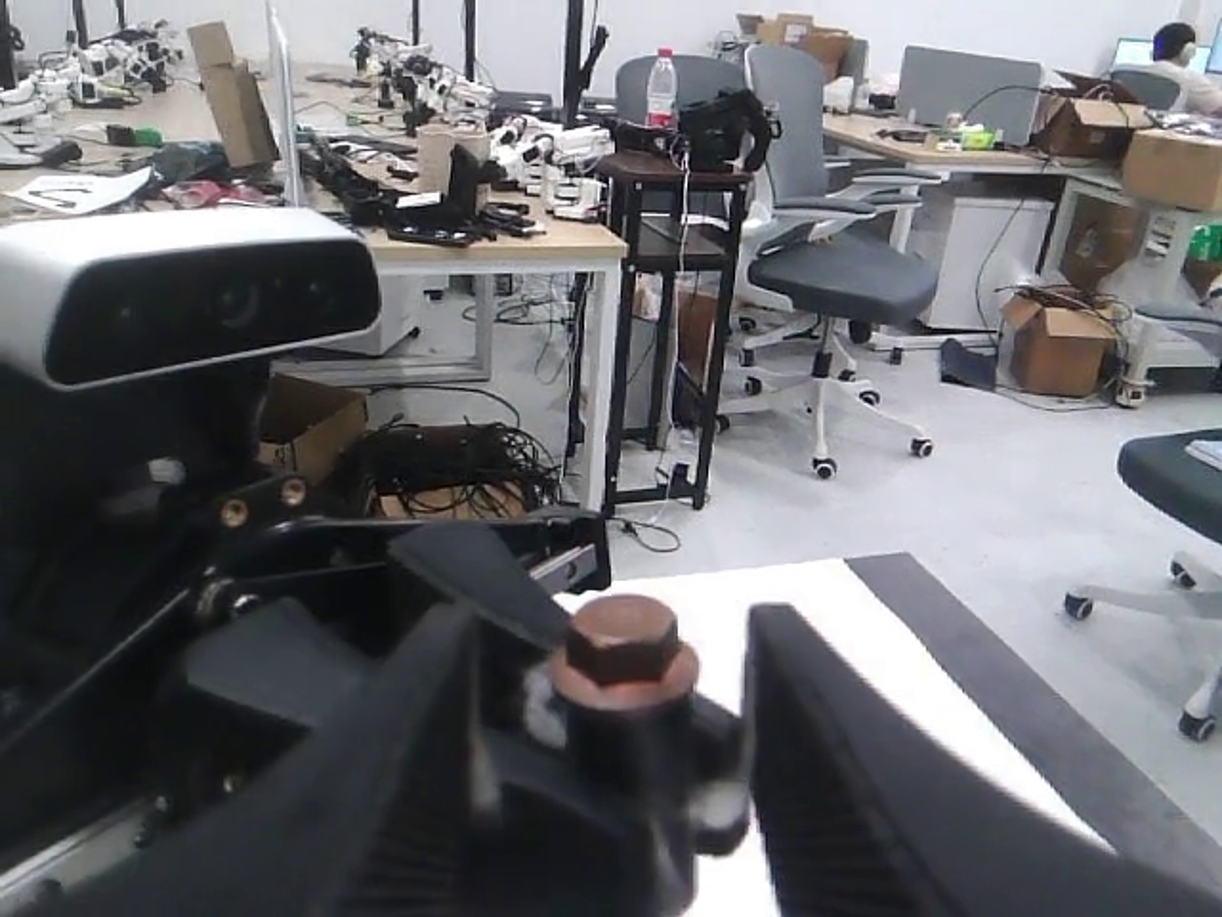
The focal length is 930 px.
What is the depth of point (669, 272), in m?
2.094
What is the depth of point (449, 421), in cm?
262.8
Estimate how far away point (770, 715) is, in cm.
10.5
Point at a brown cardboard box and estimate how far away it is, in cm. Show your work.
Pixel: (1173, 170)
Opposite edges: (1169, 205), (1181, 134)
Size in the image = √((1181 - 1169)² + (205 - 134)²) = 72 px
Actual size ≈ 21.4 cm
Depth = focal length · actual size / size in the image = 930 · 21.4 / 72 = 276.4 cm
